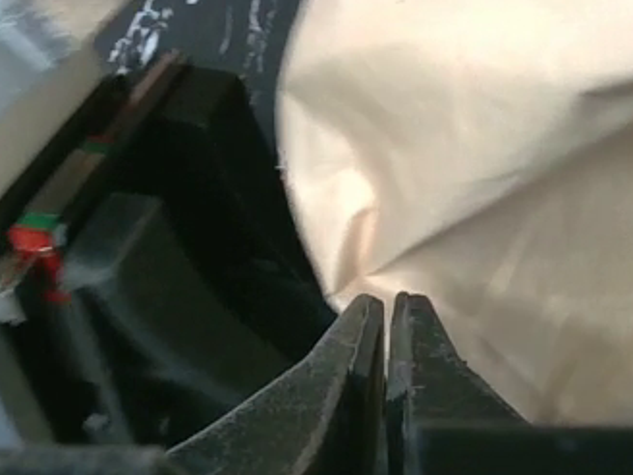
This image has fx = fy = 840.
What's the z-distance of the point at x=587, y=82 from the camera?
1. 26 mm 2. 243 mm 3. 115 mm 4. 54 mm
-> 3.
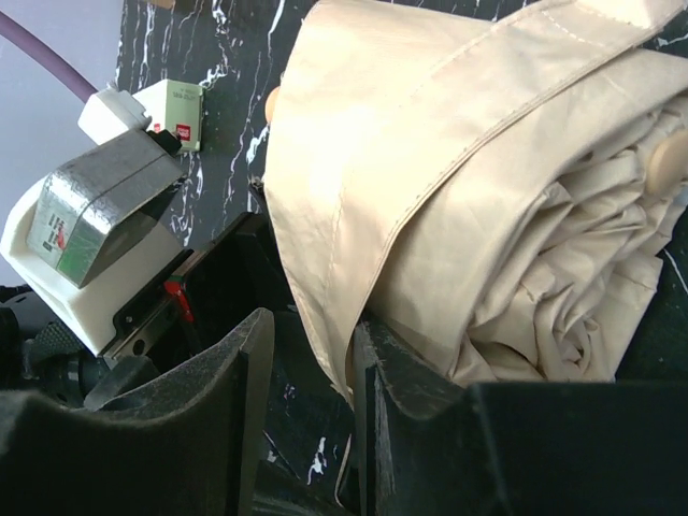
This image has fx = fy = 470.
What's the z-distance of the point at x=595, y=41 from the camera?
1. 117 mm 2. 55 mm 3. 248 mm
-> 1.
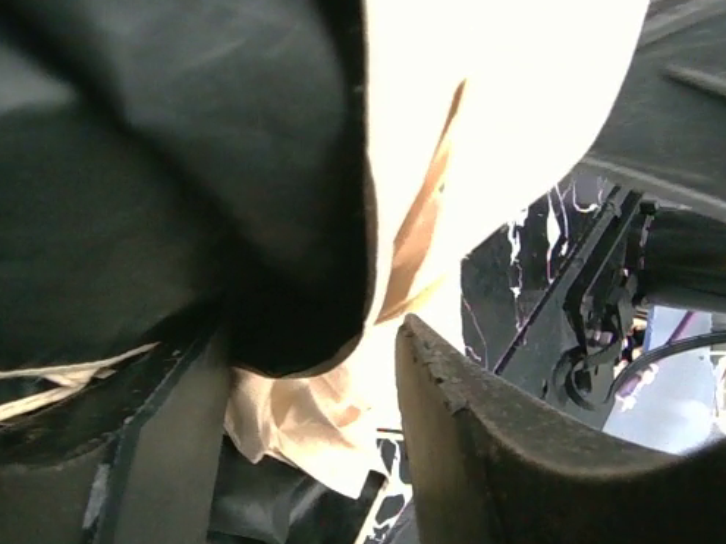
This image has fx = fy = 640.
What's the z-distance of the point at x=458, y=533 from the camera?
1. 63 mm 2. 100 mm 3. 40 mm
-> 2.
